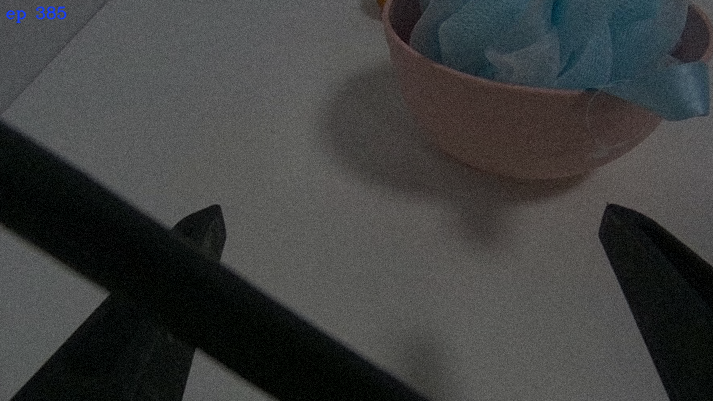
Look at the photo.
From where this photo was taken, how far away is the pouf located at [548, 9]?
18.8 cm
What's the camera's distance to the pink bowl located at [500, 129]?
20.9 cm
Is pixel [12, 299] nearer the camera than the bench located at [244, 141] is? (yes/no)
yes
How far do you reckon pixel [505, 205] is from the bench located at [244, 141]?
15.5 cm
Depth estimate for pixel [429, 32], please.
22.0 cm
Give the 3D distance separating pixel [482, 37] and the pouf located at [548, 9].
2.5 cm
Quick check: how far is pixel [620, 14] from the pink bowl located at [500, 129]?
5.8 cm
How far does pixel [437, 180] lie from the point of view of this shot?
27.5 cm
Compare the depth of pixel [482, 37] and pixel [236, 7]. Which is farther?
pixel [236, 7]
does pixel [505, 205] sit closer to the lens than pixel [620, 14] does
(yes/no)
no
